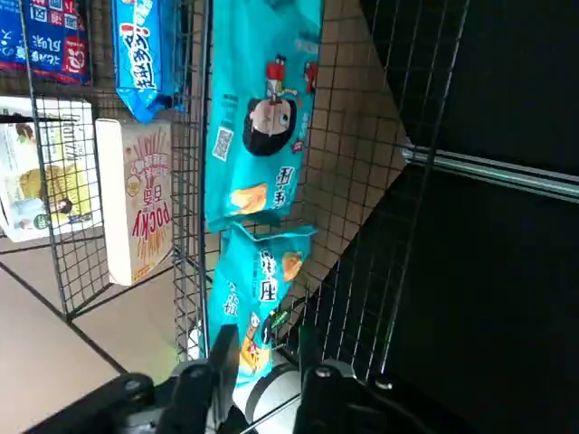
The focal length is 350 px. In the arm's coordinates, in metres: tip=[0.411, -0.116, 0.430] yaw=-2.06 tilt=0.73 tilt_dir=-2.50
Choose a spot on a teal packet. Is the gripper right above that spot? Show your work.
Teal packet: pixel (266, 40)
Where the gripper would land: (127, 205)
Offset right in the image ≈ 0.028 m
Offset up in the image ≈ 0.124 m
Image right, in the arm's axes = (cos(yaw), sin(yaw)) = (cos(-2.06), sin(-2.06)) = (-0.470, -0.883)
Image up, in the arm's axes = (-sin(yaw), cos(yaw)) = (0.883, -0.470)
Move = offset right × image right + offset up × image up = 0.028 × (-0.470, -0.883) + 0.124 × (0.883, -0.470) = (0.096, -0.083) m
Target = tip + move = (0.411, -0.116) + (0.096, -0.083) = (0.507, -0.199) m
Length of the move = √(0.096² + (-0.083)²) = 0.127 m
Lined up (within 0.02 m)? 0.127 ≥ 0.02, so no
